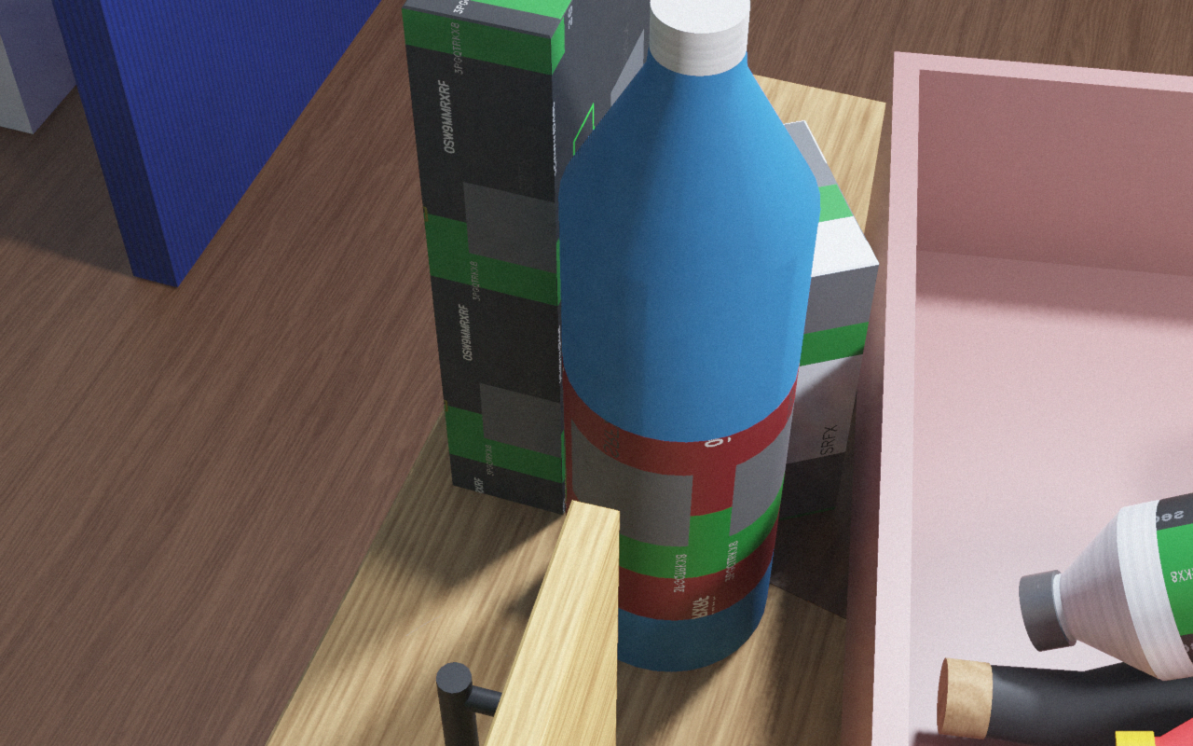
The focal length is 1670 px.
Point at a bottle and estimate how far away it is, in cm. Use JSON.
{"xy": [686, 333], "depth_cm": 54.8}
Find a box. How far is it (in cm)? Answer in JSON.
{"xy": [501, 212], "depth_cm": 62.8}
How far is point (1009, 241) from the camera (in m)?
0.86
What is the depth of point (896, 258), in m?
0.70
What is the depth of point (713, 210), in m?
0.52
